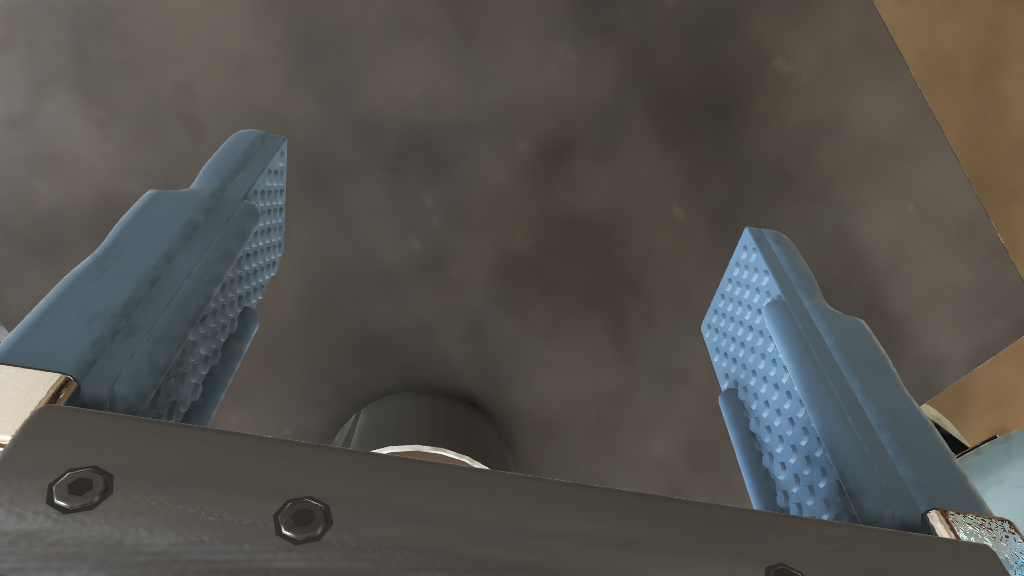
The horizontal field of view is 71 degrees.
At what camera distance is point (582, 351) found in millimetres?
310

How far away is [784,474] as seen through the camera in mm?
117

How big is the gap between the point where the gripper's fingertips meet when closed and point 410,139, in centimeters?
15.0

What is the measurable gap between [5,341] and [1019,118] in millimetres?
1139

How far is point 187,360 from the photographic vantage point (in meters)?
0.102

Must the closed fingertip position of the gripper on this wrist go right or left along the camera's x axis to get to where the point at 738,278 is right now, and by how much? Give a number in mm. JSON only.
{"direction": "right", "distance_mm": 48}

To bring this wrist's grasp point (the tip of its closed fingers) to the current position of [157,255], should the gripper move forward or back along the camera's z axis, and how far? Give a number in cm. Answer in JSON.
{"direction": "back", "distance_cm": 5.4}

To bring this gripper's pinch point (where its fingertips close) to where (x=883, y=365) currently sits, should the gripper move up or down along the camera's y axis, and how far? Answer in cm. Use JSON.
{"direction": "down", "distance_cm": 2.3}

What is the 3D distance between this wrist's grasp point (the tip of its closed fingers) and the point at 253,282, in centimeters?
5.3

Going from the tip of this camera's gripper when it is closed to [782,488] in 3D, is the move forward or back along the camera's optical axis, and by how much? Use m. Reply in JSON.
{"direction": "back", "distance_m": 0.036}

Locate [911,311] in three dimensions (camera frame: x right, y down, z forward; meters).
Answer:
(0.179, 0.011, 0.320)

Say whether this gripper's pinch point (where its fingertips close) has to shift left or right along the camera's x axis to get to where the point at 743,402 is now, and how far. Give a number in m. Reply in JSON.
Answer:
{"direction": "right", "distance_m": 0.045}

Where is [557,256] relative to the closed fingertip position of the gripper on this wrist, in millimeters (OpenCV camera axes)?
(19, -3, 149)

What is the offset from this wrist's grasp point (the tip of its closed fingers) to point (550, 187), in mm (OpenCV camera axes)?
(16, -31, 144)

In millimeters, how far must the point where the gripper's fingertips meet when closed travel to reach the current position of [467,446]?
118

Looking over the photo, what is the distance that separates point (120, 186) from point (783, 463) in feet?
0.879

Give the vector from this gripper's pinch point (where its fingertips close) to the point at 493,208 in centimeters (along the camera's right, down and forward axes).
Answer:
(-0.7, -2.3, 14.3)

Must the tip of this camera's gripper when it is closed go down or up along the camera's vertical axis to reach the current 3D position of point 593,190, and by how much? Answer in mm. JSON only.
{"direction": "up", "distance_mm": 30}

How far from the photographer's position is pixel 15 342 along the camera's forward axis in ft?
0.267

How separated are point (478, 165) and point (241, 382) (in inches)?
5.30
